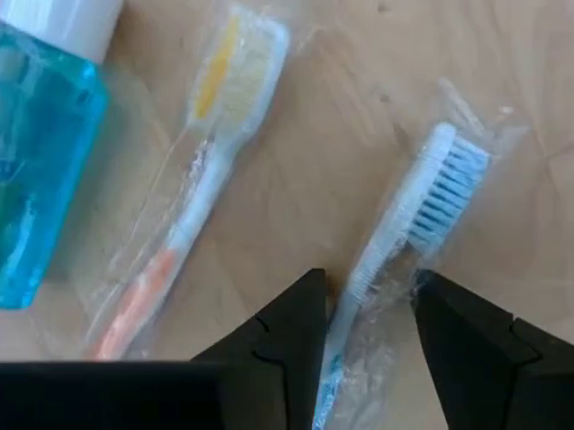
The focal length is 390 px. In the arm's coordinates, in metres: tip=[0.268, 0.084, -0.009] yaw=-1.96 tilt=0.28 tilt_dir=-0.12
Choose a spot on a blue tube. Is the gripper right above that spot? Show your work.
Blue tube: at (8, 169)
Spot straight below the gripper: (370, 282)
Offset right in the image ≈ -0.089 m
Offset up in the image ≈ 0.032 m
Image right, in the arm's axes = (cos(yaw), sin(yaw)) = (cos(-1.96), sin(-1.96)) = (-0.379, -0.925)
Image up, in the arm's axes = (-sin(yaw), cos(yaw)) = (0.925, -0.379)
Move = offset right × image right + offset up × image up = -0.089 × (-0.379, -0.925) + 0.032 × (0.925, -0.379) = (0.063, 0.070) m
Goal = tip + move = (0.268, 0.084) + (0.063, 0.070) = (0.331, 0.154) m
Length of the move = √(0.063² + 0.070²) = 0.094 m
Lined up (within 0.02 m)? 0.094 ≥ 0.02, so no
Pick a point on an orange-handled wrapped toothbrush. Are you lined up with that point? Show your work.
Orange-handled wrapped toothbrush: at (189, 203)
Spot straight below the gripper: (370, 282)
Offset right in the image ≈ -0.049 m
Offset up in the image ≈ 0.023 m
Image right, in the arm's axes = (cos(yaw), sin(yaw)) = (cos(-1.96), sin(-1.96)) = (-0.379, -0.925)
Image up, in the arm's axes = (-sin(yaw), cos(yaw)) = (0.925, -0.379)
Move = offset right × image right + offset up × image up = -0.049 × (-0.379, -0.925) + 0.023 × (0.925, -0.379) = (0.040, 0.037) m
Goal = tip + move = (0.268, 0.084) + (0.040, 0.037) = (0.308, 0.121) m
Length of the move = √(0.040² + 0.037²) = 0.054 m
Lined up (within 0.02 m)? 0.054 ≥ 0.02, so no
